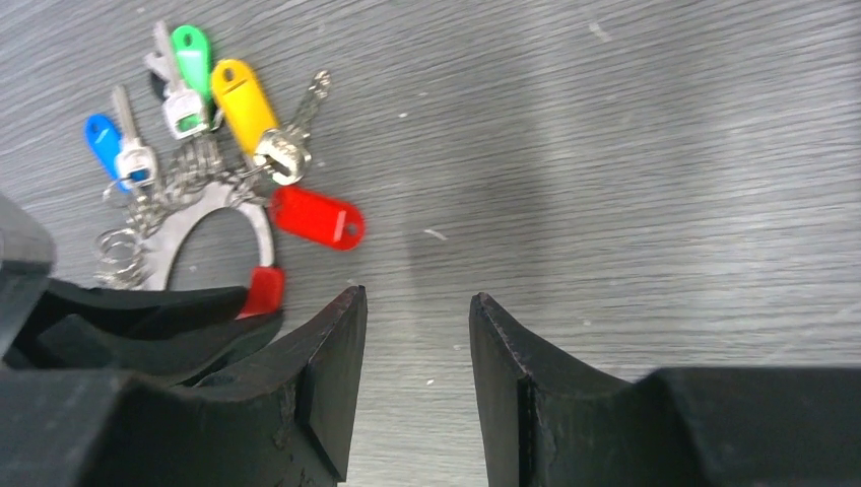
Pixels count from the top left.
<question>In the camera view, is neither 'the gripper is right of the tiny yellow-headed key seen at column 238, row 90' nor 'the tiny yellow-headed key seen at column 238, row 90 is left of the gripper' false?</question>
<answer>yes</answer>
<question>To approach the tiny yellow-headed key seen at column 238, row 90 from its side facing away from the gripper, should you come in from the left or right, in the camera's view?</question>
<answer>left</answer>
